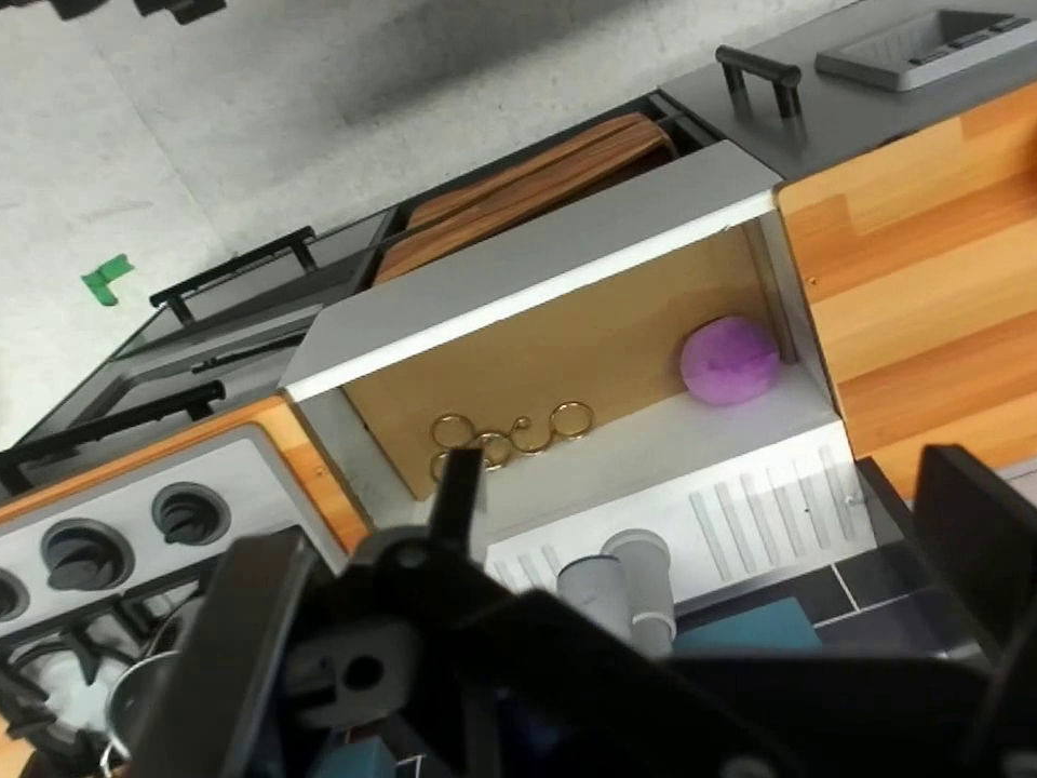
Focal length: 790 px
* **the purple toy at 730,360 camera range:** 58.1cm
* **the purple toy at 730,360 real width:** 7.3cm
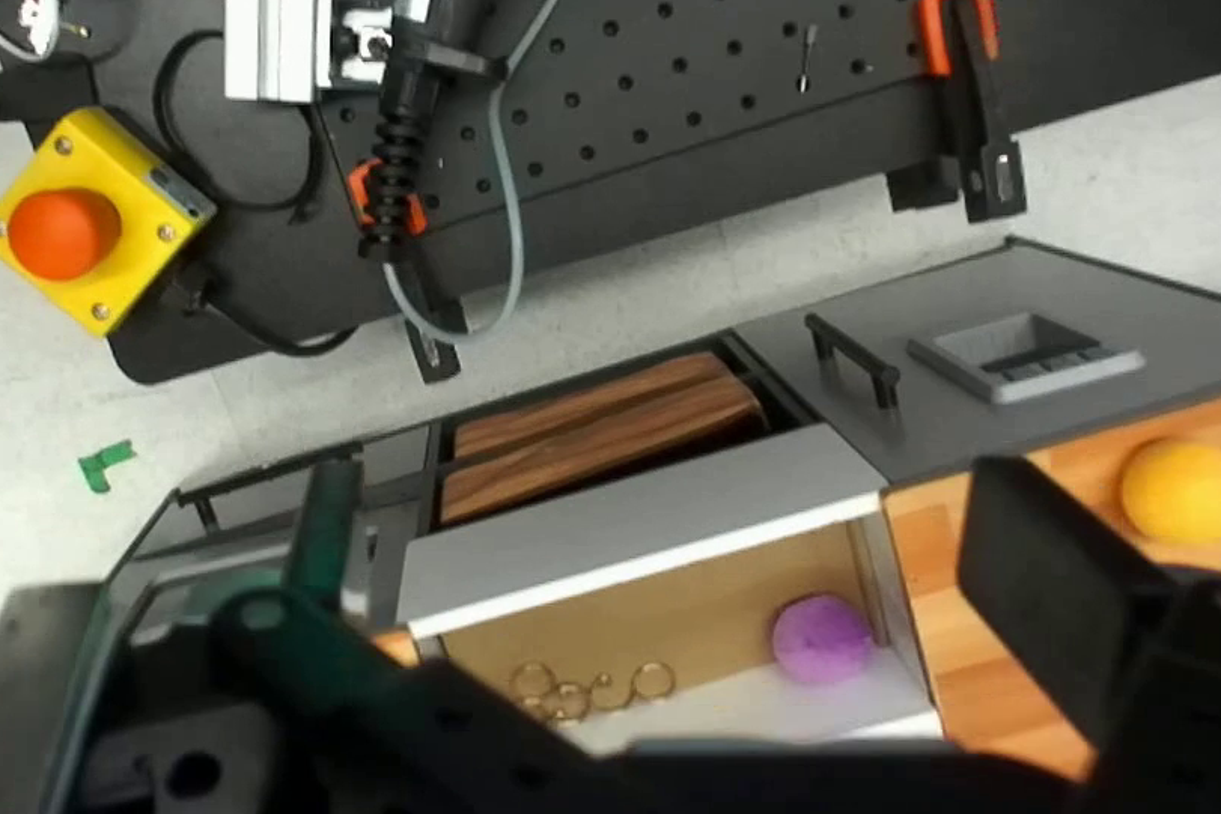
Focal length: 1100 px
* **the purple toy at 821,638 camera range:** 82.1cm
